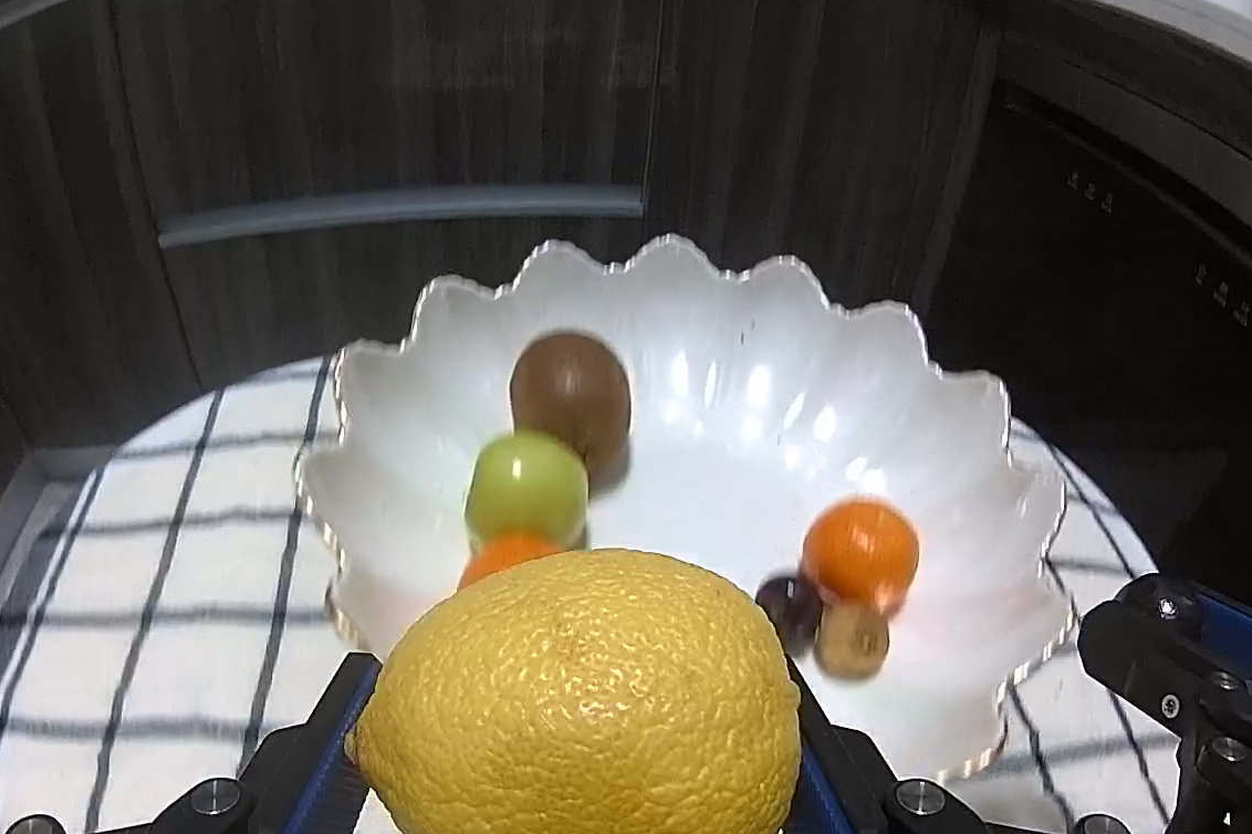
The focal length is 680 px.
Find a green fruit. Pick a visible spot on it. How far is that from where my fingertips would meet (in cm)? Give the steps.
Where the fingertips would meet: at (564, 667), depth ~ 13.1 cm
Green fruit: at (529, 491), depth ~ 23.4 cm
Forward = object depth - fingertip depth = 23.4 - 13.1 = 10.3 cm
Right of the fingertips ~ -1.2 cm
Down from the fingertips ~ -3.4 cm
Distance = sqrt(forward**2 + right**2 + down**2) = sqrt(10.3**2 + (-1.2)**2 + (-3.4)**2) = 10.9 cm
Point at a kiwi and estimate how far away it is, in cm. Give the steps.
Pixel: (571, 398)
Opposite edges: (517, 360), (630, 426)
Span in the image = sqrt((630 - 517)**2 + (426 - 360)**2) = 131 px
Real span ~ 5.3 cm
Depth = focal length * real span / span in the image = 680 * 5.3 / 131 = 27.5 cm
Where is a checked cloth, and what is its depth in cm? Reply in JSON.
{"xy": [131, 602], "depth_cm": 24.7}
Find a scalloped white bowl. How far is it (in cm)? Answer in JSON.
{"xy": [960, 425], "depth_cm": 26.6}
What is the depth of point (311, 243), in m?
0.71
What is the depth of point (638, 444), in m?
0.32
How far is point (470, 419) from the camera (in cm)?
29.9
